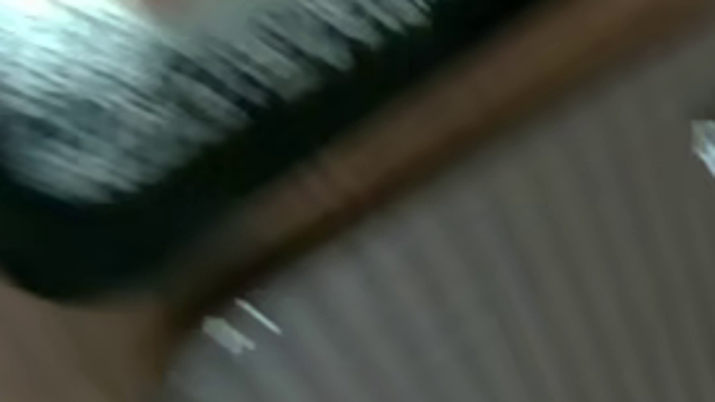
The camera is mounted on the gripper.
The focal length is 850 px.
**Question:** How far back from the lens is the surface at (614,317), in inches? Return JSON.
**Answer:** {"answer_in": 14.1}

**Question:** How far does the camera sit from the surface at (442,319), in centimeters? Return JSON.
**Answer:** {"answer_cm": 32.0}

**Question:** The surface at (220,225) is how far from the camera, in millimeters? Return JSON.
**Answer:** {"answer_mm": 268}

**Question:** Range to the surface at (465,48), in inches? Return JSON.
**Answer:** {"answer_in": 10.8}

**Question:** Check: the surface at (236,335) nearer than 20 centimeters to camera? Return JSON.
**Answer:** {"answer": false}

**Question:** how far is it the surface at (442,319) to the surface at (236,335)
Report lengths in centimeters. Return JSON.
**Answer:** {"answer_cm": 7.7}

